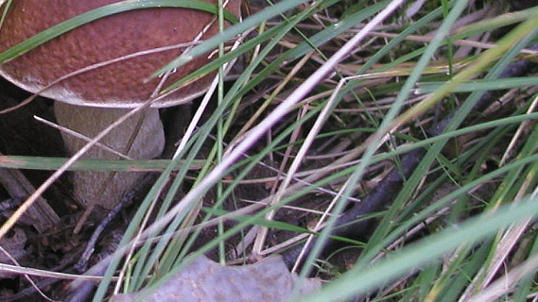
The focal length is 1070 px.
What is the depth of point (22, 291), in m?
0.282
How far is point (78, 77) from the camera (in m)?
0.260
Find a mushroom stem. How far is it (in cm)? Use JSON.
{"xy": [108, 145], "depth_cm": 29.2}
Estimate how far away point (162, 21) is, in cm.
26.0
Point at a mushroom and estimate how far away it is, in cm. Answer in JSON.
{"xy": [117, 42], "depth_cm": 25.7}
